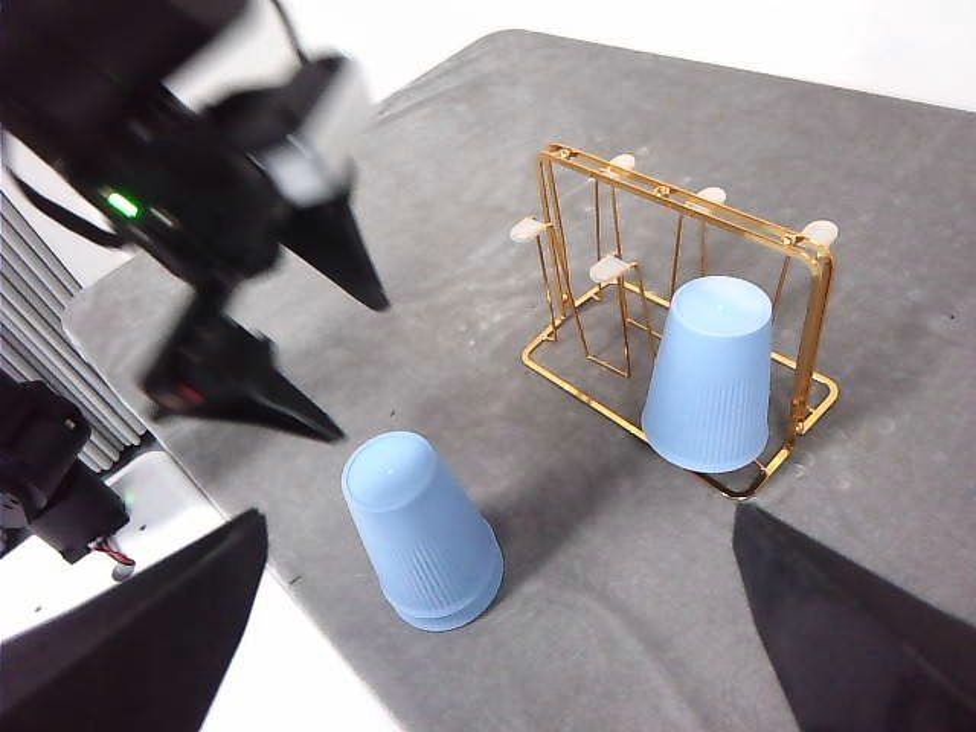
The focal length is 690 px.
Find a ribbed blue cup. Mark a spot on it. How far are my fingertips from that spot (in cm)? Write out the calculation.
Where the fingertips would meet: pixel (505, 529), depth ~ 12.3 cm
Ribbed blue cup: pixel (432, 548), depth ~ 40.7 cm
Ahead = object depth - fingertip depth = 40.7 - 12.3 = 28.4 cm
Right of the fingertips ~ -4.1 cm
Down from the fingertips ~ 8.0 cm
Total distance = sqrt(ahead**2 + right**2 + down**2) = sqrt(28.4**2 + (-4.1)**2 + 8.0**2) = 29.8 cm
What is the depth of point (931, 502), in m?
0.445
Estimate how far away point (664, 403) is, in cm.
42.6
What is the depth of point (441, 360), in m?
0.632
